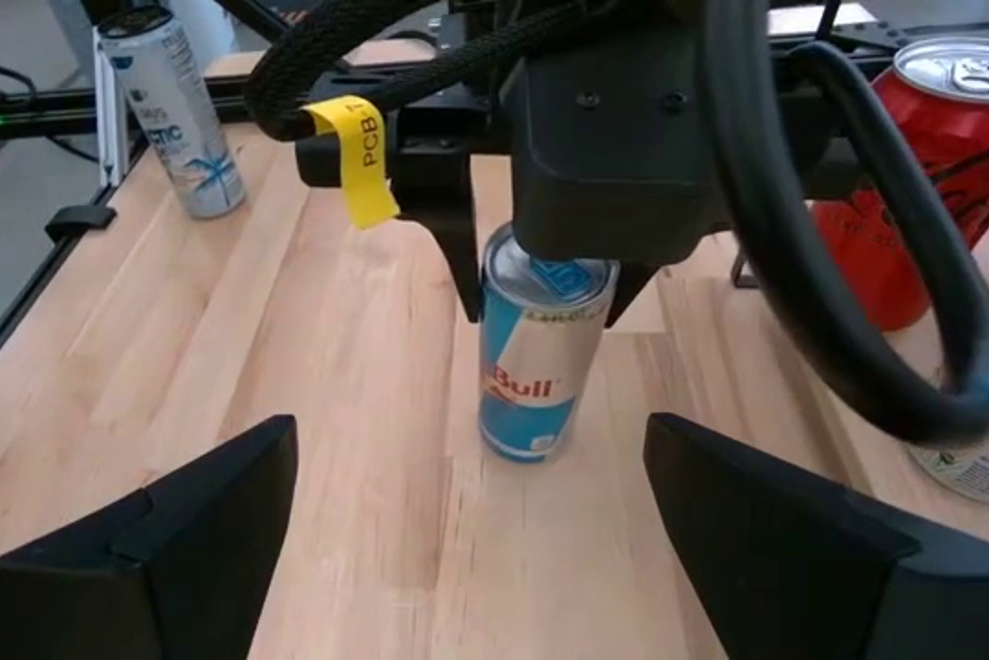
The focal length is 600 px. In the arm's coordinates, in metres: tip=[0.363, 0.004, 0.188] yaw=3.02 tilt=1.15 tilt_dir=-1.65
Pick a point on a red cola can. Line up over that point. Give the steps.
Red cola can: pixel (945, 88)
Going straight down, the gripper lands: below the picture
Gap right in the picture ≈ 0.184 m
Gap up in the picture ≈ 0.159 m
Picture right, in the arm's axes = (cos(yaw), sin(yaw)) = (cos(3.02), sin(3.02)) = (-0.993, 0.121)
Picture up, in the arm's axes = (-sin(yaw), cos(yaw)) = (-0.121, -0.993)
Move = gap right × picture right + gap up × picture up = 0.184 × (-0.993, 0.121) + 0.159 × (-0.121, -0.993) = (-0.202, -0.136) m
Goal = tip + move = (0.363, 0.004) + (-0.202, -0.136) = (0.161, -0.132) m
Length of the move = √((-0.202)² + (-0.136)²) = 0.244 m
Lined up before the move (within 0.02 m)? 0.244 ≥ 0.02, so no
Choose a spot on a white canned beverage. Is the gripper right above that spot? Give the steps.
White canned beverage: pixel (143, 37)
Going straight down, the gripper lands: below the picture
Gap right in the picture ≈ -0.209 m
Gap up in the picture ≈ 0.368 m
Picture right, in the arm's axes = (cos(yaw), sin(yaw)) = (cos(3.02), sin(3.02)) = (-0.993, 0.121)
Picture up, in the arm's axes = (-sin(yaw), cos(yaw)) = (-0.121, -0.993)
Move = gap right × picture right + gap up × picture up = -0.209 × (-0.993, 0.121) + 0.368 × (-0.121, -0.993) = (0.163, -0.391) m
Goal = tip + move = (0.363, 0.004) + (0.163, -0.391) = (0.526, -0.387) m
Length of the move = √(0.163² + (-0.391)²) = 0.424 m
Lined up (within 0.02 m)? 0.424 ≥ 0.02, so no
